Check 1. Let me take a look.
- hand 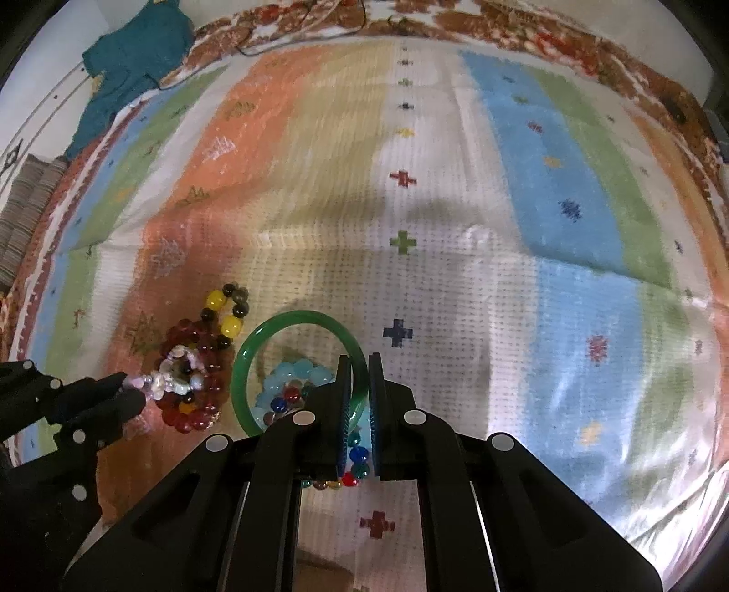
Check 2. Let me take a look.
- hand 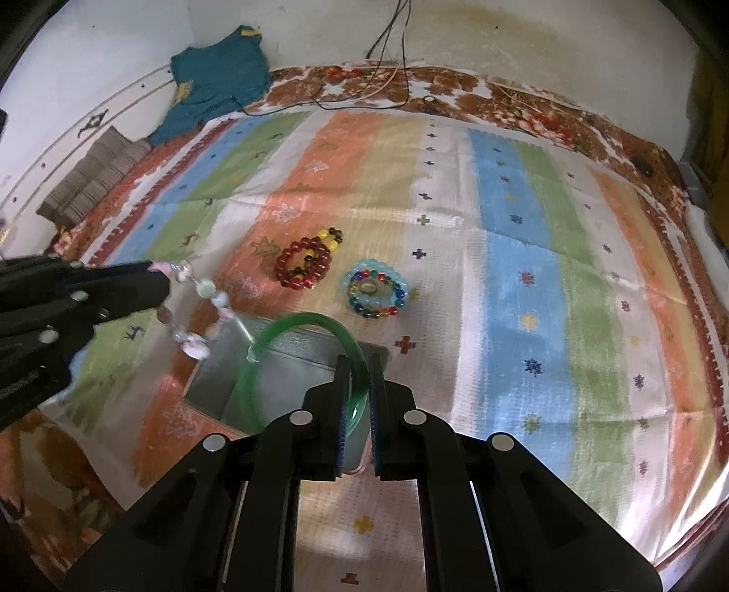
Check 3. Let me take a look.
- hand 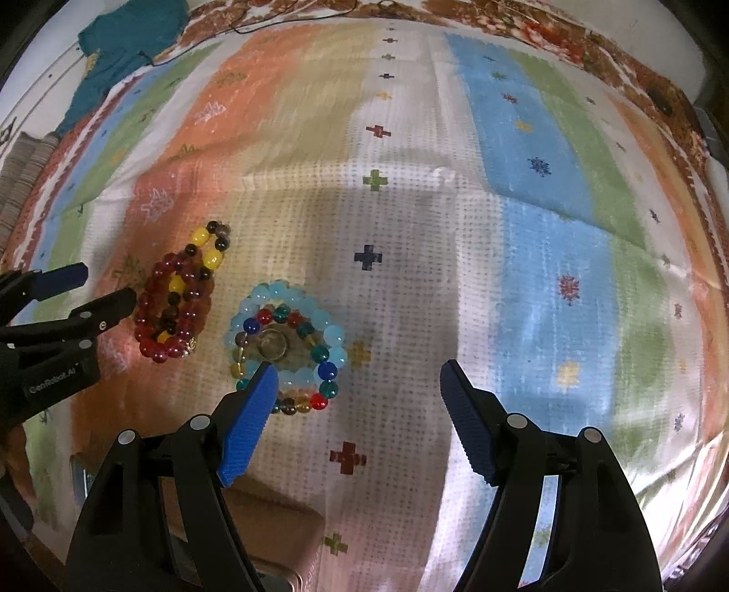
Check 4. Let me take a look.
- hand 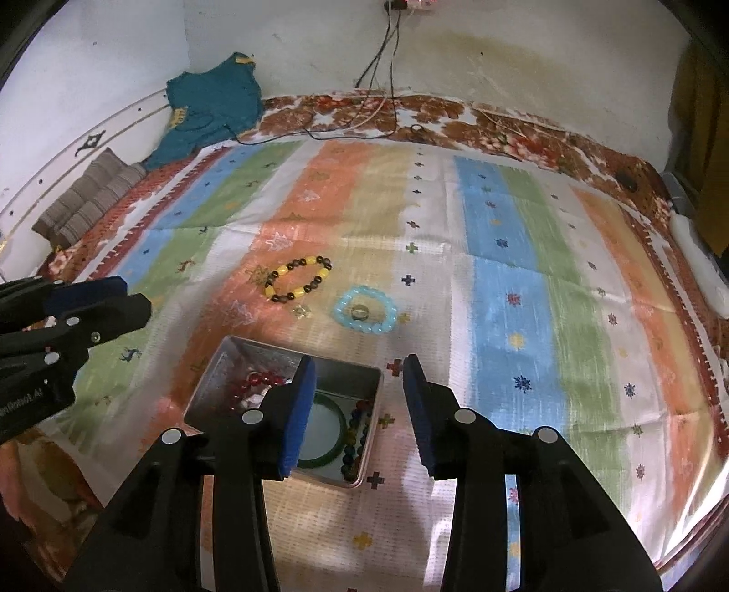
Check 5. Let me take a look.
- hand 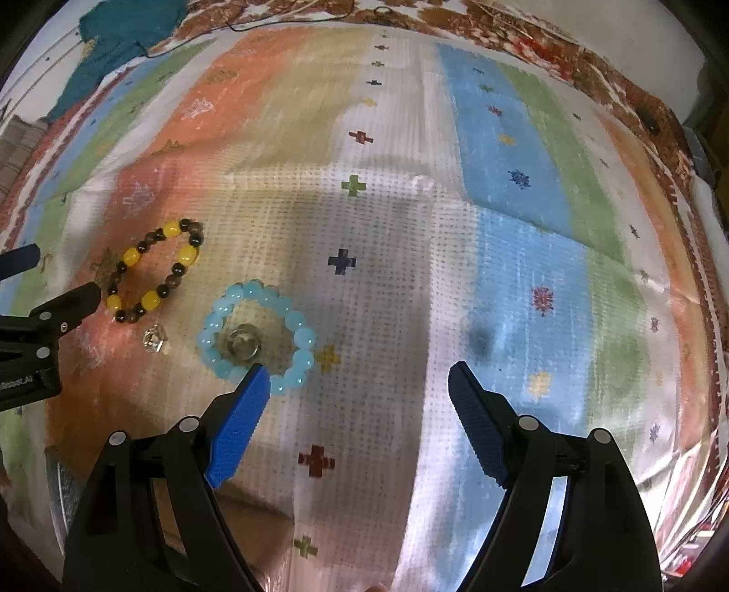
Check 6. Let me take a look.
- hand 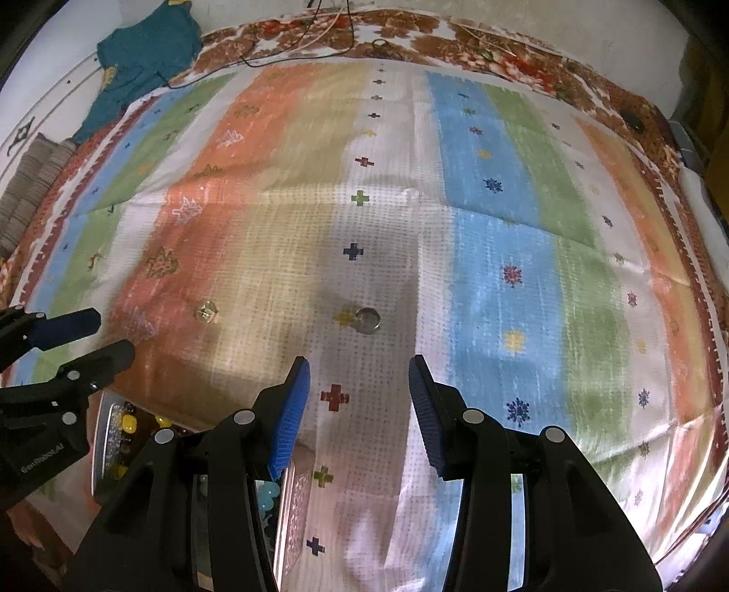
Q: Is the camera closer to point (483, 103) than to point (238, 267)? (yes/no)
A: No
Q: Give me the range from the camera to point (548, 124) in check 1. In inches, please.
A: 8.5 in
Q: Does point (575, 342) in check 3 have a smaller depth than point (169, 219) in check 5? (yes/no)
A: Yes
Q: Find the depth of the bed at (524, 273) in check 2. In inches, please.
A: 12.0 in
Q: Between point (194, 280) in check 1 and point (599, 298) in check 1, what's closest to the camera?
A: Point (599, 298) in check 1
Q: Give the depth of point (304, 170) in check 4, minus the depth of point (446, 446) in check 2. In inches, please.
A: 18.5 in
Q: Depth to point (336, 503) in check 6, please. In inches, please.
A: 5.9 in
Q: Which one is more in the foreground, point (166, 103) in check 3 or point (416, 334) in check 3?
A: Point (416, 334) in check 3
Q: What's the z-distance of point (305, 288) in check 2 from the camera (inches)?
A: 12.1 in
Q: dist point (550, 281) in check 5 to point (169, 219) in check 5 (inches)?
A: 11.4 in
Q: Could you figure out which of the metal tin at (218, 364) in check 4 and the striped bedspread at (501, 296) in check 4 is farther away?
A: The striped bedspread
